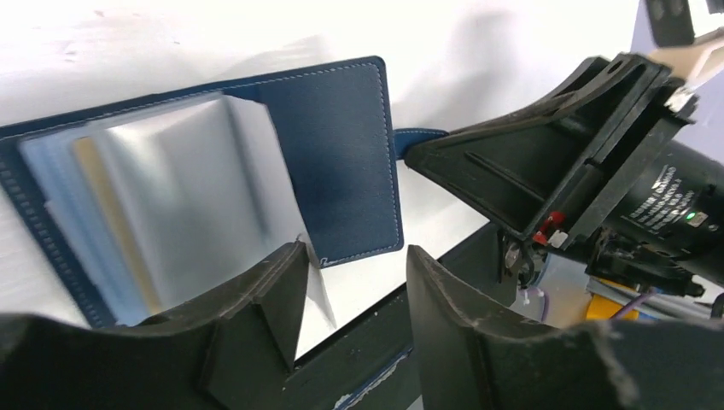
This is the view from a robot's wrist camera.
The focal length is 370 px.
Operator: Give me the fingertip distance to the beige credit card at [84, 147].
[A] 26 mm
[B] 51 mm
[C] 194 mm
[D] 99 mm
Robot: D
